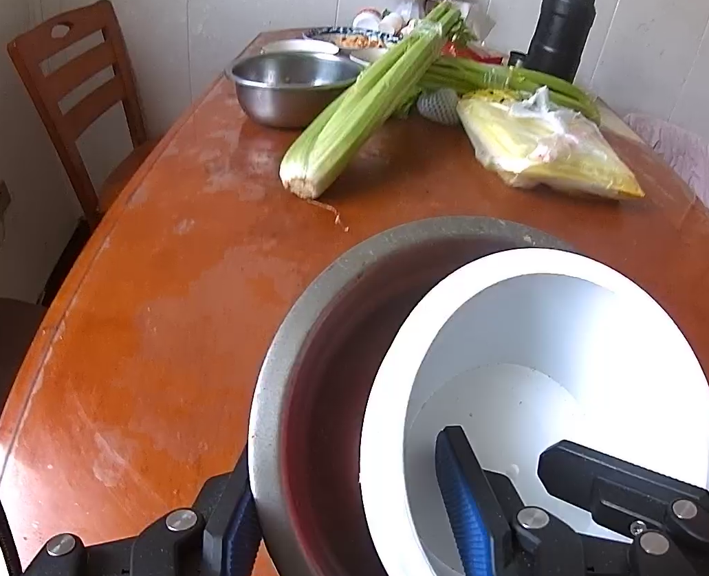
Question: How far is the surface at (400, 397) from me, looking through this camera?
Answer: Approximately 8.3 cm.

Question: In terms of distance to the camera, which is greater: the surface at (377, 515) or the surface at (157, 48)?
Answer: Farther: the surface at (157, 48)

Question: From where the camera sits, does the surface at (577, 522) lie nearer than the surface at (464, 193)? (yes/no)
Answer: yes

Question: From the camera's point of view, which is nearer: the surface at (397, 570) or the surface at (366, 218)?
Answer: Looks like the surface at (397, 570).

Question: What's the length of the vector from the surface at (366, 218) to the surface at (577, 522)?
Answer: approx 28.3 cm

